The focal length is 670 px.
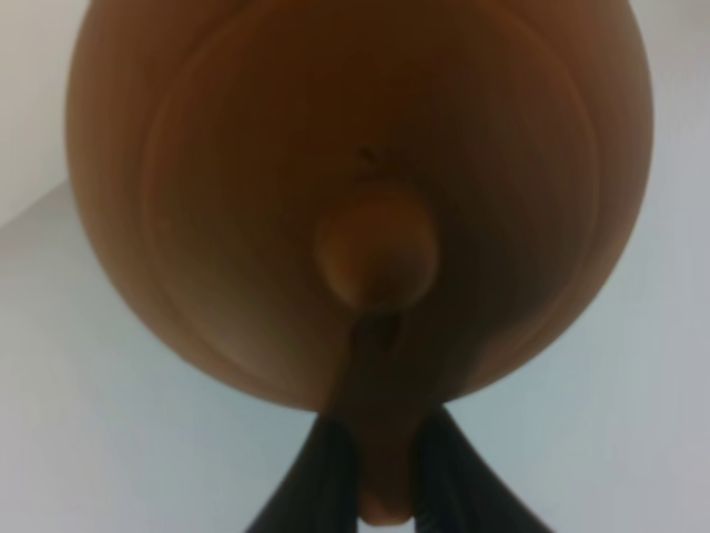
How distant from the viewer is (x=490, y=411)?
12.32 inches

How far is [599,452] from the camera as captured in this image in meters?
0.294

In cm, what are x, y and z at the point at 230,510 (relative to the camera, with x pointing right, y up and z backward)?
(-5.3, -10.4, -29.3)

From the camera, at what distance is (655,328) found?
0.905ft

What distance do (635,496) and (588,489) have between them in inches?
0.75

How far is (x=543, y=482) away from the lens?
1.004ft

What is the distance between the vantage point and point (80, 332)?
1.014 ft

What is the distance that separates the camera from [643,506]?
0.958 feet

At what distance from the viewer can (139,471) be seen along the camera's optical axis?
308mm

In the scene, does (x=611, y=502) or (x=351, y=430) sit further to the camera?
(x=611, y=502)

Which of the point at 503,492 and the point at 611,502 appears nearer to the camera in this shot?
the point at 503,492

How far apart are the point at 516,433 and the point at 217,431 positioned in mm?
134

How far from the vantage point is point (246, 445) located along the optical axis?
0.293m

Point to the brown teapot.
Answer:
(355, 189)

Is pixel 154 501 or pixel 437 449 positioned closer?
pixel 437 449

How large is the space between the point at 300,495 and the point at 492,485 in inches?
0.99

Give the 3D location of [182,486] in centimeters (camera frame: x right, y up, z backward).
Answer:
(-7.6, -9.7, -30.2)

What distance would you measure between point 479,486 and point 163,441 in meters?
0.243
